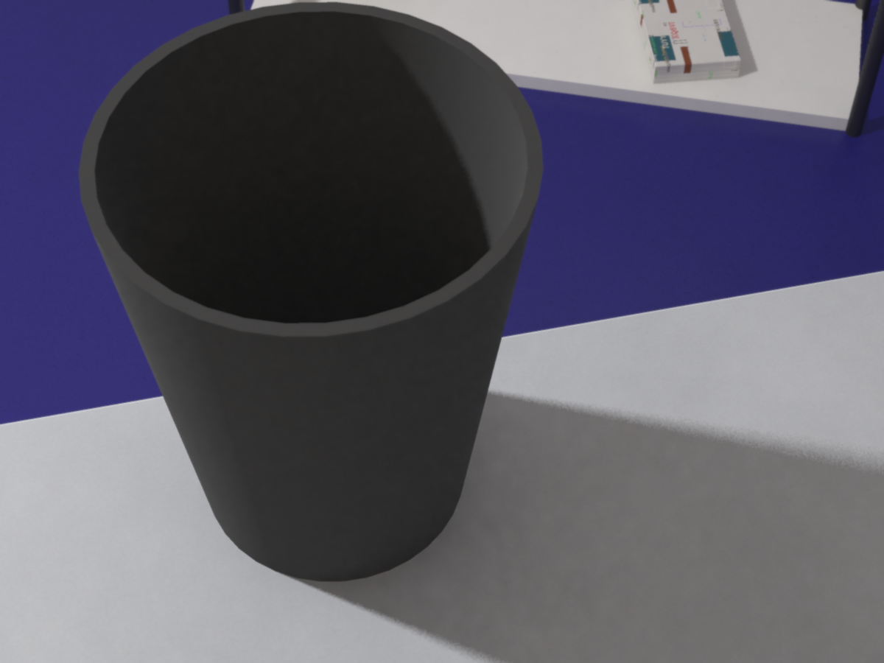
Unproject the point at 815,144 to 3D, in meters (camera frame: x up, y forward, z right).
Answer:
(0.166, 1.529, 0.331)

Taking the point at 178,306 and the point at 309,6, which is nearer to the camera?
the point at 178,306

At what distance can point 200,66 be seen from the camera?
0.36m

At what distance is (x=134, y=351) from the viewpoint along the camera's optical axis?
4.525ft

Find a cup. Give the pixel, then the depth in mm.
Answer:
(318, 226), 400 mm

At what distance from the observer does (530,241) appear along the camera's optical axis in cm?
145.5

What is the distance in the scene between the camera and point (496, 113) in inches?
13.79

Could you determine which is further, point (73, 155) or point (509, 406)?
point (73, 155)

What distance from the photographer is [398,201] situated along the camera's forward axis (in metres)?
0.39

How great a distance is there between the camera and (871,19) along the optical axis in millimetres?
1632

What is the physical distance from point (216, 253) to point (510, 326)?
1.01m

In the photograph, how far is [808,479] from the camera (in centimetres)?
41.8

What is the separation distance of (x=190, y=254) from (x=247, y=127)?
0.103ft

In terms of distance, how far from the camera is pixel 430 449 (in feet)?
1.18

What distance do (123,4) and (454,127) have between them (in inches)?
52.59

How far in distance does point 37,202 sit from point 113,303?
136 mm

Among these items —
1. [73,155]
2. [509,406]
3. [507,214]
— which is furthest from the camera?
[73,155]

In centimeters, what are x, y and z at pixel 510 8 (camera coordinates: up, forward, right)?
(30.3, 161.6, 6.5)
